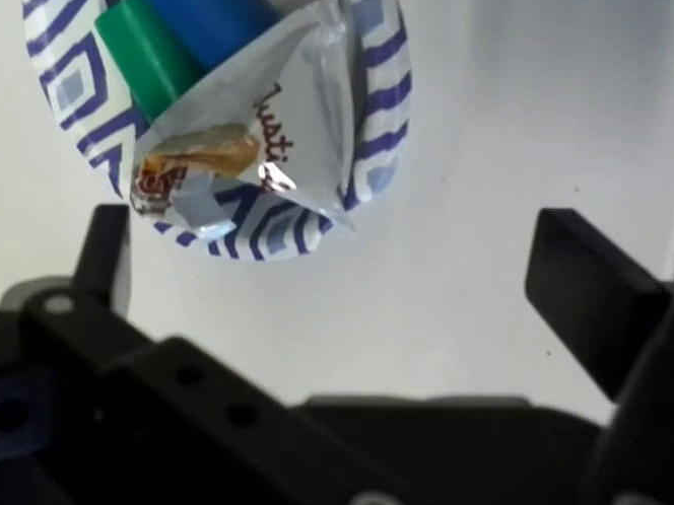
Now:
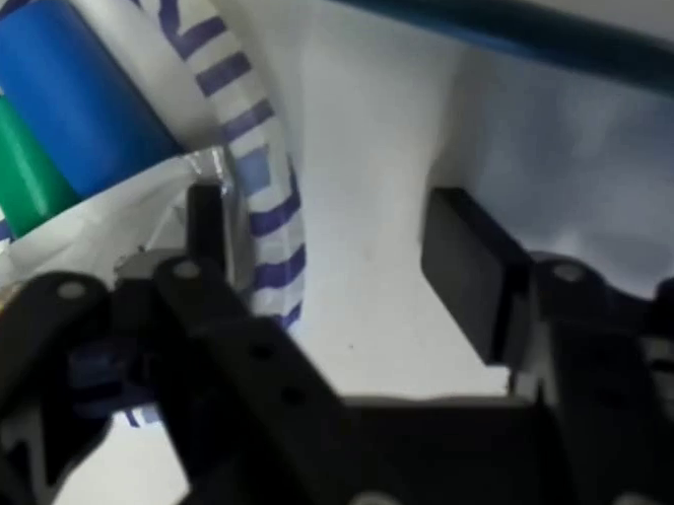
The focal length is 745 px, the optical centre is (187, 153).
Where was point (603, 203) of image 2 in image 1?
[650, 11]
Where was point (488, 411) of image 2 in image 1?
on the gripper
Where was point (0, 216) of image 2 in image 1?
[128, 104]
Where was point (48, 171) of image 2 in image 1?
[174, 54]
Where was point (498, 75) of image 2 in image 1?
out of view
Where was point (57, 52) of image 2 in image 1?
out of view
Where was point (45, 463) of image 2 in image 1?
on the gripper
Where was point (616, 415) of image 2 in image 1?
on the gripper
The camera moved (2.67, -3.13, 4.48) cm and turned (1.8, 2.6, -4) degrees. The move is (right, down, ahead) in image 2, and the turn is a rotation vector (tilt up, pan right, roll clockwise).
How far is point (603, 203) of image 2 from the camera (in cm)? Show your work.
Same point in image 1: (650, 11)
Lens distortion: small
Corrected for the turn = (650, 11) rotated by (-1.8, -2.6, 4) degrees = (610, 69)
Disparity in y = 69 - 203 = -134 px
Pixels from centre = 69 - 153 = -84 px
Depth = (focal length × move down - pixels from centre × move ahead) / disparity = (745 × (-3.13) - (-84) × 4.48) / (-134) = (-2331.85 - (-376.32)) / (-134) = -1955.53 / (-134) = 14.6 cm
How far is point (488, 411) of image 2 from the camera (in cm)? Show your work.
Same point in image 1: it moves with the camera, so can't triangulate
Depth by eye ≈ 9.4 cm
